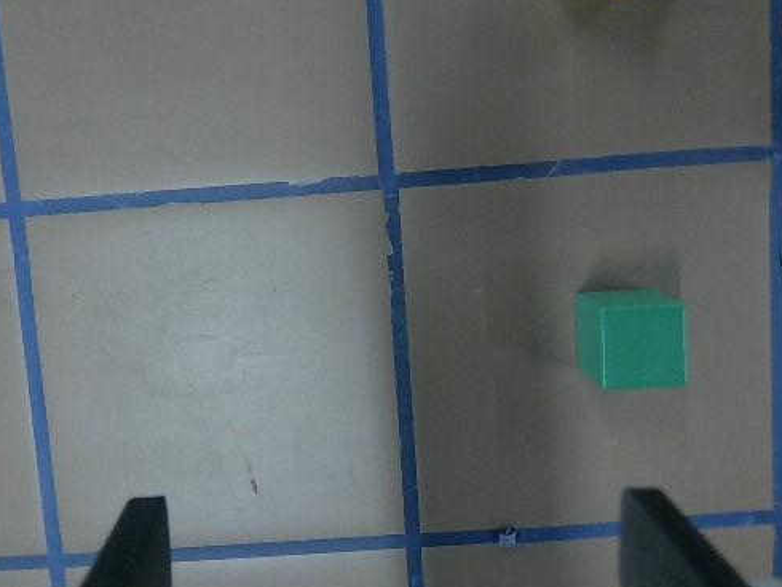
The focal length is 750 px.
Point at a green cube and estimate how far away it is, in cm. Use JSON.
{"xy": [631, 332], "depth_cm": 42.3}
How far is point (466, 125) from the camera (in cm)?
46.1
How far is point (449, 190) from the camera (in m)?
0.467
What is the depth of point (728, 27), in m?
0.444
